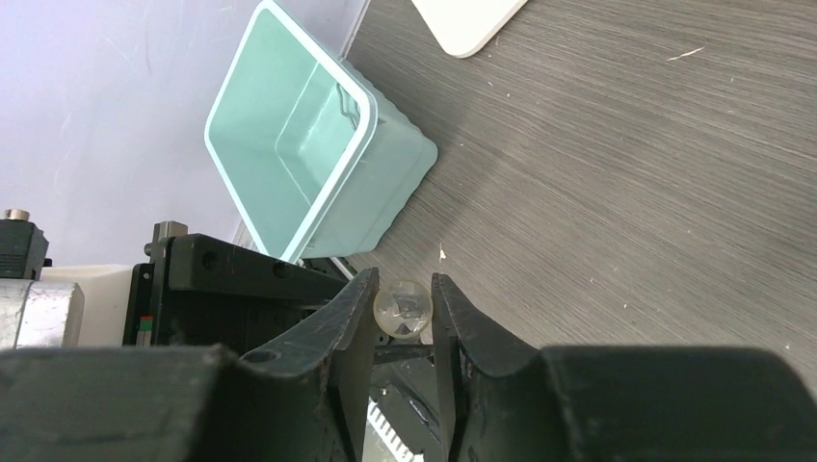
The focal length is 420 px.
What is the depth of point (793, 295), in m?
0.286
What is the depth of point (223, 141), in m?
0.582
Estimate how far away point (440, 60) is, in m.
0.504
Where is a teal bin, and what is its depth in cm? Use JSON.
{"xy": [325, 158], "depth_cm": 61.9}
